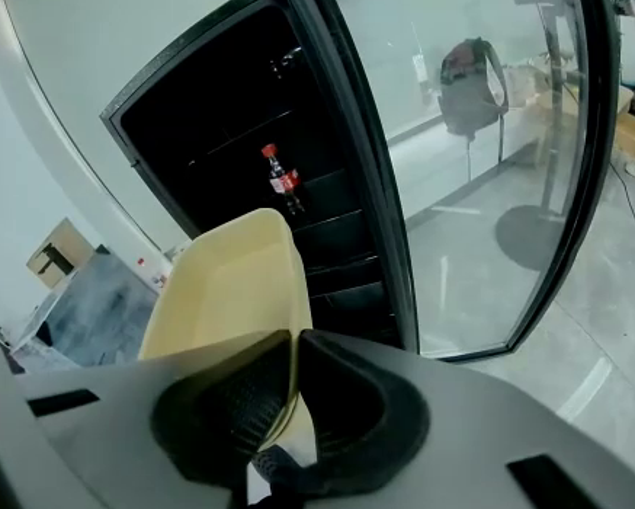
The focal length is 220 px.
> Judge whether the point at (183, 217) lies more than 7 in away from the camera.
yep
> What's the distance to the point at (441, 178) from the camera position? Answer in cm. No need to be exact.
I'd estimate 109 cm.
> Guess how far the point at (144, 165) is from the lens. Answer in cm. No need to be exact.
Roughly 31 cm from the viewpoint.
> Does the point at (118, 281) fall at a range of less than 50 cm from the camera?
nope
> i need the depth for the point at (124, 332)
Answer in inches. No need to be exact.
Its depth is about 29 in.
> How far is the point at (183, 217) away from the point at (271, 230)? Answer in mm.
About 312 mm, straight-line.
